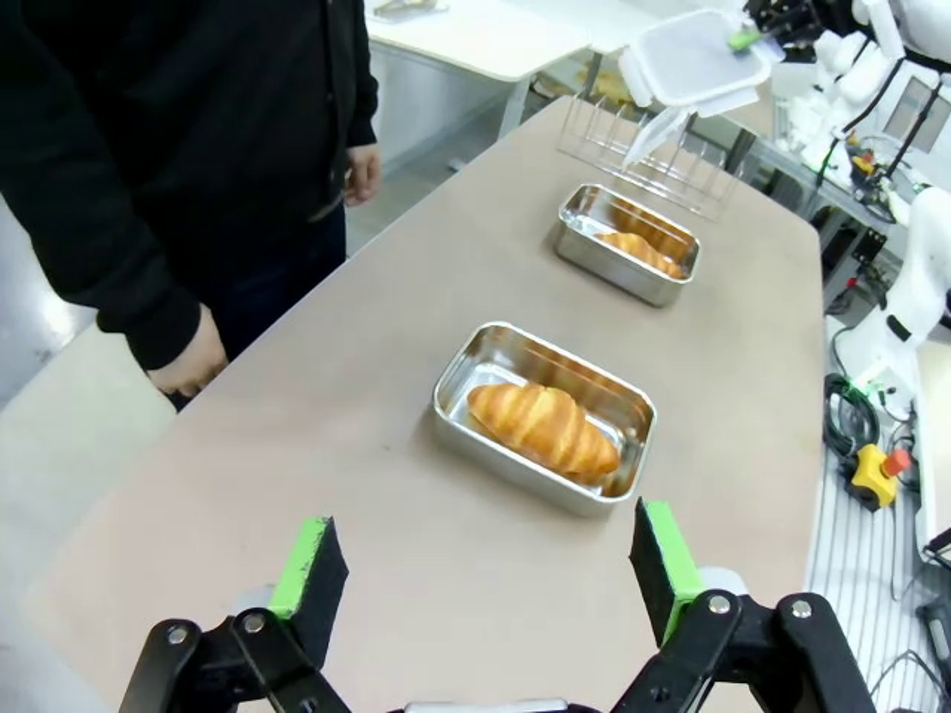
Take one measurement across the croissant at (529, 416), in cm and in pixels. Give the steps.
True size ≈ 14.4 cm
Edges: (476, 388), (618, 463)
Apparent size = √((618 - 476)² + (463 - 388)²) = 161 px
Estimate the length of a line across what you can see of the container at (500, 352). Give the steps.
True size ≈ 12.7 cm
Edges: (513, 482), (575, 357)
Apparent size = √((575 - 513)² + (482 - 357)²) = 140 px
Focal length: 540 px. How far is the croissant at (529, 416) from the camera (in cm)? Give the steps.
Depth = focal length · true size / apparent size = 540 · 14.4 / 161 = 48.3 cm
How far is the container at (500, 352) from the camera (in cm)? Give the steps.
Depth = focal length · true size / apparent size = 540 · 12.7 / 140 = 49.0 cm
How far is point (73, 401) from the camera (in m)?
1.294
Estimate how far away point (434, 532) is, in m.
0.418
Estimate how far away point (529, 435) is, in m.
0.452
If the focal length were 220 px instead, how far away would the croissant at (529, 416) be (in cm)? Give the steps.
Depth = focal length · true size / apparent size = 220 · 14.4 / 161 = 19.7 cm
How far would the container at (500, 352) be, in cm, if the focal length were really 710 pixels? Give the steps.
Depth = focal length · true size / apparent size = 710 · 12.7 / 140 = 64.4 cm
